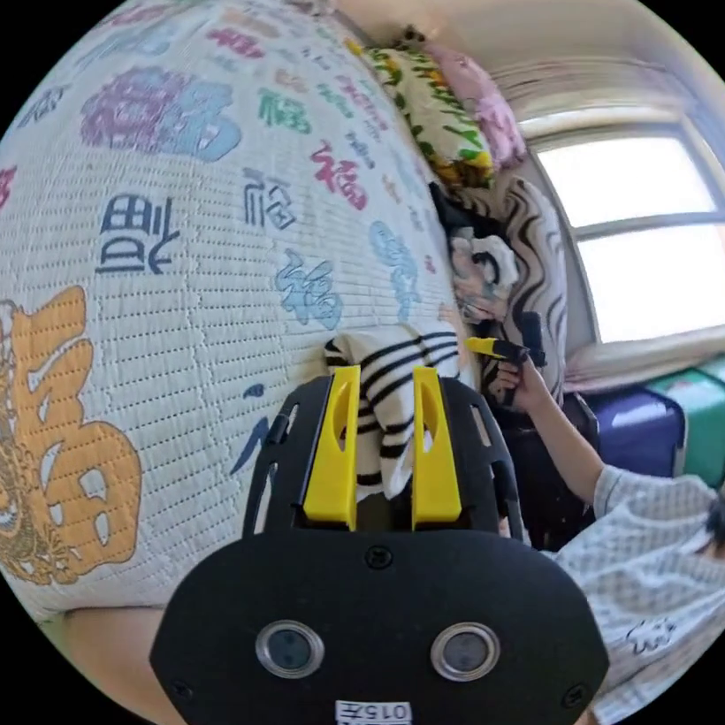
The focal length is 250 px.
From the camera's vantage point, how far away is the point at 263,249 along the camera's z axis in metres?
0.171

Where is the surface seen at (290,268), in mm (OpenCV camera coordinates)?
(-59, -76, 190)

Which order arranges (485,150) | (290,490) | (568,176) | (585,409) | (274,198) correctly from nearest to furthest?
(290,490) → (274,198) → (585,409) → (485,150) → (568,176)

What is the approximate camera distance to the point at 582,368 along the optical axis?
0.711 m

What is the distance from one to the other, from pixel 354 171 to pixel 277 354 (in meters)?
0.277

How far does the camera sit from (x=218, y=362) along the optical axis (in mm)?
139

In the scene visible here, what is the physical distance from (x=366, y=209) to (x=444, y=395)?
0.289 m

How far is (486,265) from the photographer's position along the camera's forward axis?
21.11 inches

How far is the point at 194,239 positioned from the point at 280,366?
0.106 meters

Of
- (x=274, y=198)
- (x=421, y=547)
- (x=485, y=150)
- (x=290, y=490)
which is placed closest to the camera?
(x=421, y=547)

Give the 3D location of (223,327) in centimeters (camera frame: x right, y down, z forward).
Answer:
(-8.8, -2.2, 14.3)

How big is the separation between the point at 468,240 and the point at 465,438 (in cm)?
66.7

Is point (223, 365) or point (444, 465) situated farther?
point (223, 365)

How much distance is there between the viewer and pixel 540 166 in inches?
30.00

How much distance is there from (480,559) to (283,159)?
30.6 centimetres

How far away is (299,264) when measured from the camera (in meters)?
0.198

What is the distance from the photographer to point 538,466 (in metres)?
0.518

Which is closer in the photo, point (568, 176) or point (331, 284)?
point (331, 284)

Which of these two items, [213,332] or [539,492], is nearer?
[213,332]

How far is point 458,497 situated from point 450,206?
0.750m

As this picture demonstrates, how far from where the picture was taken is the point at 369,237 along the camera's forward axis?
11.23 inches

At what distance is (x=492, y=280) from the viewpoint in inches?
21.31

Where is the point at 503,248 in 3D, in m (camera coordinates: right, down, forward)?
(0.354, -0.292, 0.528)
